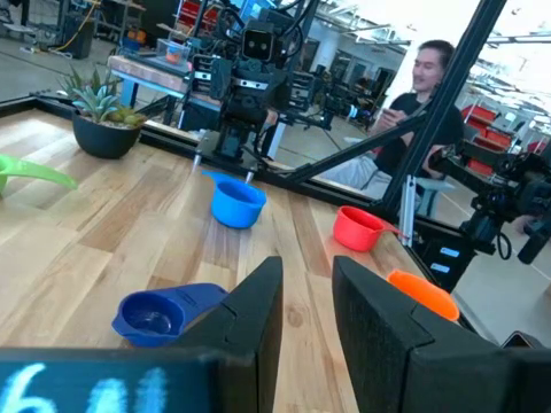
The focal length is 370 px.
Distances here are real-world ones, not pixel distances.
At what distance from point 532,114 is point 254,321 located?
4.804 metres

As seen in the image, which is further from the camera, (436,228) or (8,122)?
(436,228)

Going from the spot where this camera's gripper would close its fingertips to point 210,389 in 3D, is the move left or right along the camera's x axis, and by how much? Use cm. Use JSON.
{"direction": "left", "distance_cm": 1.7}

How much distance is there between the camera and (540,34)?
3.695 meters

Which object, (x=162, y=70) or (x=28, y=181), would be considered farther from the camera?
(x=162, y=70)

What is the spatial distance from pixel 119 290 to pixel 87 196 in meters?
0.184

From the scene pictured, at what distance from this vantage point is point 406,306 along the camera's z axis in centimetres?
7.4

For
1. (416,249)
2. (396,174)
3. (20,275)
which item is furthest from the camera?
(416,249)

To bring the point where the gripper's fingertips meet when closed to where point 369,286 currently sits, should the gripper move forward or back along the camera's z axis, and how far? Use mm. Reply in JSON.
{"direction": "back", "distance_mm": 25}

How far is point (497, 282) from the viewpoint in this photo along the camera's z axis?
289.2 centimetres

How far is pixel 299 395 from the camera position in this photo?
0.991 ft

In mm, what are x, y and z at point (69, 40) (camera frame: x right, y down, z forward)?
(-2543, -2047, 4579)

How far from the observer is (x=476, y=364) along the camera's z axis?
0.043m

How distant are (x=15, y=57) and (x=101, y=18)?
3.615 ft

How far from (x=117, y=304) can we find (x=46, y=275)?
69mm

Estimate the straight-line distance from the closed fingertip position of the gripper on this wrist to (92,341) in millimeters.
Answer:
244

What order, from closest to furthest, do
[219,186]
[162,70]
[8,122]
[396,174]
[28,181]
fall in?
[28,181]
[219,186]
[8,122]
[396,174]
[162,70]

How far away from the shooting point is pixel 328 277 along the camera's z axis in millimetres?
499

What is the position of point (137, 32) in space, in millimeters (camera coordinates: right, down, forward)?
(-1630, -2048, 4379)

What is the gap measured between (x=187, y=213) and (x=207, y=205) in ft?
0.171

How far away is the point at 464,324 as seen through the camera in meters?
0.501

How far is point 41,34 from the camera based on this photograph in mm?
4573

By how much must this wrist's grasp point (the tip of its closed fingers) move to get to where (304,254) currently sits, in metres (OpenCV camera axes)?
(0.031, 0.049, 0.428)

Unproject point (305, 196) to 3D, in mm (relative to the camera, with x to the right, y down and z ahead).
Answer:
(63, -20, 780)

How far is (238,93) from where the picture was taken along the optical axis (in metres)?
0.581

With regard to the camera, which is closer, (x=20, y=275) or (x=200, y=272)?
(x=20, y=275)

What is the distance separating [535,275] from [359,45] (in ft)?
9.601
